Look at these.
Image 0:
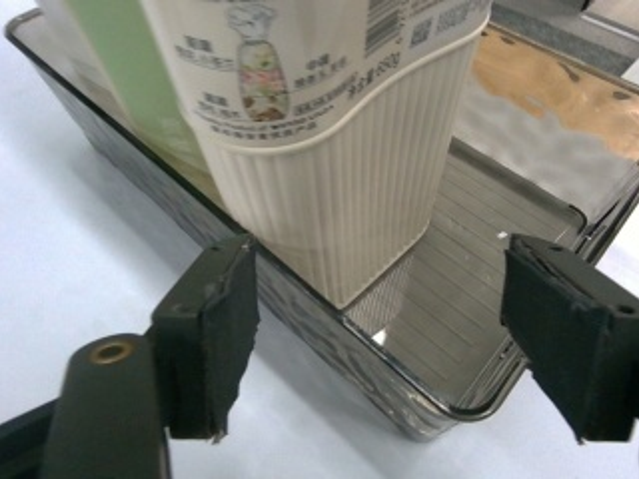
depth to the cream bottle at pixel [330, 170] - 5 inches
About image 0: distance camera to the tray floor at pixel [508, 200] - 9 inches
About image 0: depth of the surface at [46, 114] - 11 inches
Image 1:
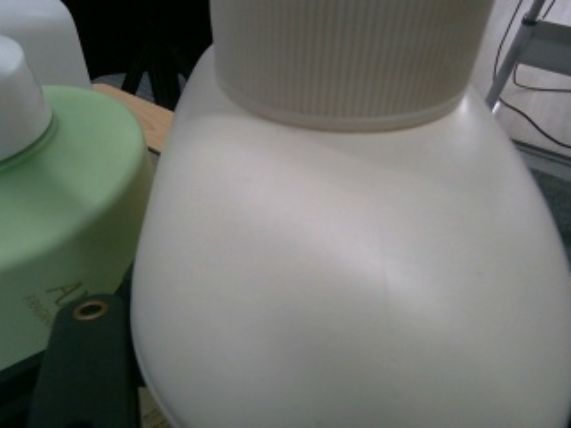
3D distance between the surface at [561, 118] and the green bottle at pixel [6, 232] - 73 inches
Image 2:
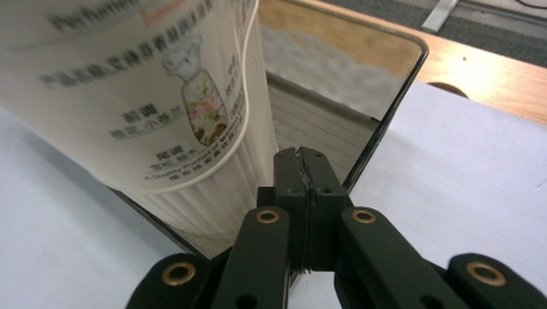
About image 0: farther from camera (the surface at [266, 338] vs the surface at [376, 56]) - The surface at [266, 338]
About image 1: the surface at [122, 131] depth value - 4 inches
